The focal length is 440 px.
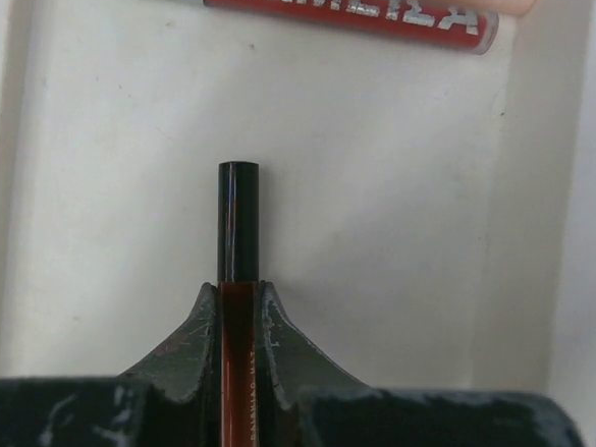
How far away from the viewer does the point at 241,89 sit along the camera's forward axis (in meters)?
0.150

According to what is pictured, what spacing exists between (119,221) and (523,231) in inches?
5.09

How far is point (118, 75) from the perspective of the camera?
0.482ft

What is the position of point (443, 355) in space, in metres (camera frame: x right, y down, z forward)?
(0.050, 0.046, 0.156)

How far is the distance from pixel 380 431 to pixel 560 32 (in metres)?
0.140

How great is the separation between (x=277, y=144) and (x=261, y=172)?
0.037ft

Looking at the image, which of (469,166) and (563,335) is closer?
(563,335)

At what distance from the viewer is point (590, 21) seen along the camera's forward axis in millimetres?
122

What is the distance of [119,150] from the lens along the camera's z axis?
5.80 inches

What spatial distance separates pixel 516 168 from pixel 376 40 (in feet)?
0.203

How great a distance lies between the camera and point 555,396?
121mm

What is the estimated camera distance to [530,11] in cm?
14.9

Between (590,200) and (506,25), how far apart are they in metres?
0.070

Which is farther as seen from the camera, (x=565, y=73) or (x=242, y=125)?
(x=242, y=125)

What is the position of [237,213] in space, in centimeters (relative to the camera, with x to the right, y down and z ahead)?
(-2.0, -0.3, 14.0)

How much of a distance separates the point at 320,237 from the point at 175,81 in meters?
0.073

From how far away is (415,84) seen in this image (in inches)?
6.07

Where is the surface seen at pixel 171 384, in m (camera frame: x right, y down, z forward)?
(-0.020, 0.026, 0.068)

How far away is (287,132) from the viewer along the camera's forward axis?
15.1 cm

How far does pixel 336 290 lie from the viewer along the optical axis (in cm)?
15.3

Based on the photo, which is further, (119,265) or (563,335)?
(119,265)
